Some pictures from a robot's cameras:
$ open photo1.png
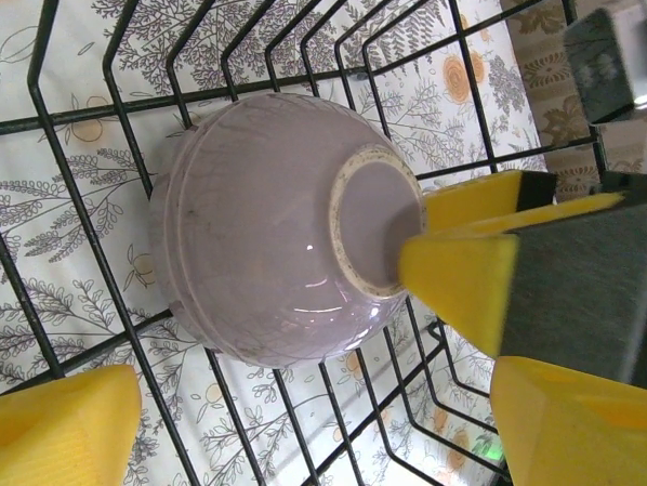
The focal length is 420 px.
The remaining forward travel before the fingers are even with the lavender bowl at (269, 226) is 4.4cm.
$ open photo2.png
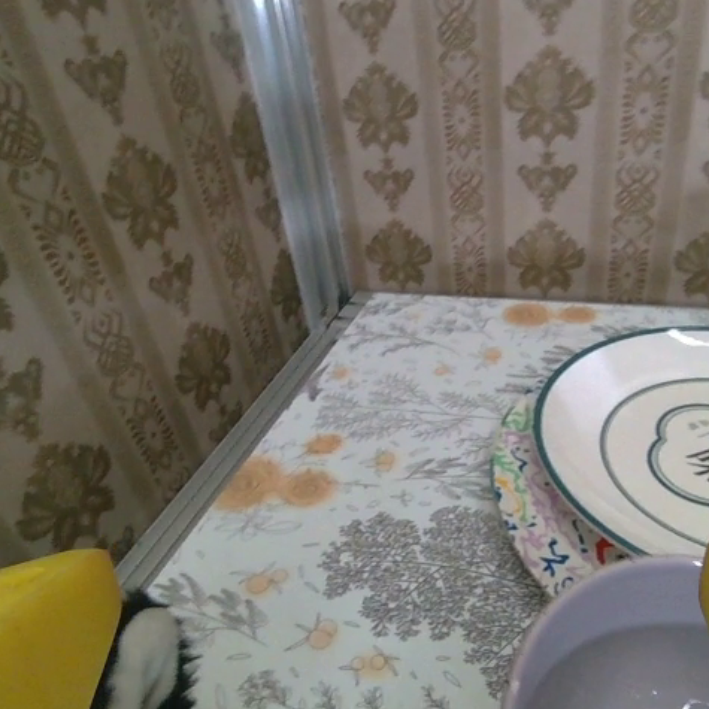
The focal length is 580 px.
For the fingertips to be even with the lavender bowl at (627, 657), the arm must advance 4.9cm.
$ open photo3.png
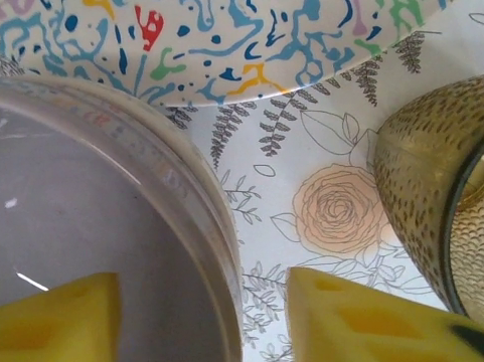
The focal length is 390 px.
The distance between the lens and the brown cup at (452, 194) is 8.0cm.
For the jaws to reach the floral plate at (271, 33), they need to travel 2.5cm right, 4.7cm up and 7.1cm forward.
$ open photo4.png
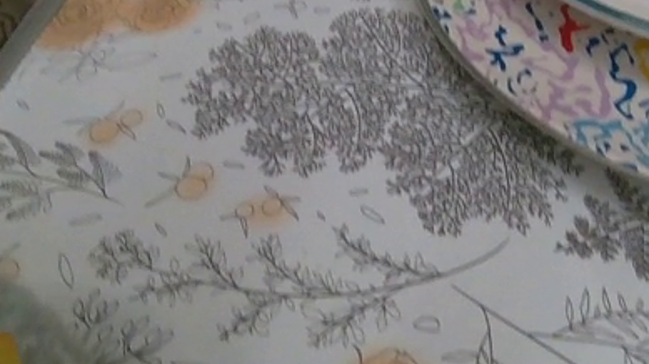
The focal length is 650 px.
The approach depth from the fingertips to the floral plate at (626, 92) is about 11.4cm.
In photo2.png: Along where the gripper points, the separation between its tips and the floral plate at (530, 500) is 16.7cm.
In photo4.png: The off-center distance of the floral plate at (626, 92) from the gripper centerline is 8.9cm right.
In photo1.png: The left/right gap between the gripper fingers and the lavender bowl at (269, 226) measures 1.2cm left.
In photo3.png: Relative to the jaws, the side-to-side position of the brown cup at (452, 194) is 5.1cm right.
